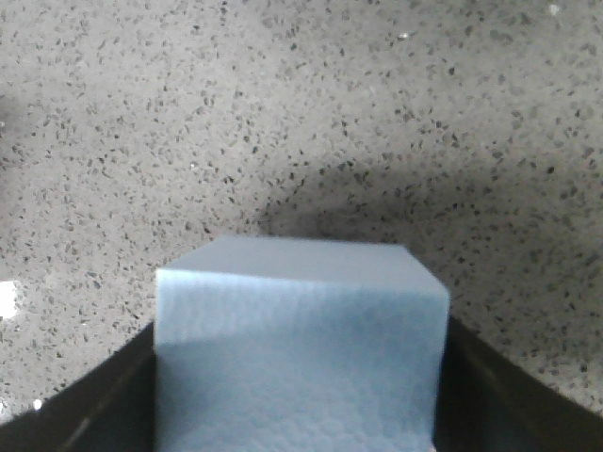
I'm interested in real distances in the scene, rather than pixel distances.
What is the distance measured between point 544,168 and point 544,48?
0.04 m

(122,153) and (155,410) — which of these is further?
(122,153)

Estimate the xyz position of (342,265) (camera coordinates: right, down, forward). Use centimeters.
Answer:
(1.0, 1.2, 10.8)

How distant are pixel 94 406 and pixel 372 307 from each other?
0.05m

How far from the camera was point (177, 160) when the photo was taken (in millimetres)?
176

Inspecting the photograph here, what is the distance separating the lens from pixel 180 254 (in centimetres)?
17.8

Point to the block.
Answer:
(300, 330)

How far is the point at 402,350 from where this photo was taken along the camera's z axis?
8.7cm

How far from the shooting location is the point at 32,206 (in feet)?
0.61

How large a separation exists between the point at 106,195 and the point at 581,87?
172 millimetres

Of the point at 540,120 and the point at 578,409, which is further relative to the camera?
the point at 540,120

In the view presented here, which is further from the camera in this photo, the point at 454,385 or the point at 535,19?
the point at 535,19

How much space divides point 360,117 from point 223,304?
0.320 ft

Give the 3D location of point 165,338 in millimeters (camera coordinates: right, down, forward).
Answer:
(-26, 24, 90)

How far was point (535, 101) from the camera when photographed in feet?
0.50

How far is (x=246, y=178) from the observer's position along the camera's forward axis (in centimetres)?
17.2

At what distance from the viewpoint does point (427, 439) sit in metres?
0.09

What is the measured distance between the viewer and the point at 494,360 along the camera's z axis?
0.285ft
